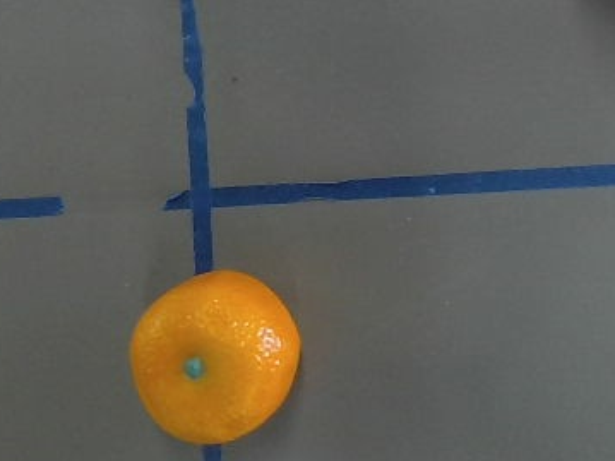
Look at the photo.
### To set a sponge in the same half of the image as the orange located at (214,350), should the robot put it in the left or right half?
Left

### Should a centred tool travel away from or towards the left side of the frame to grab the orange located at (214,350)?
Towards

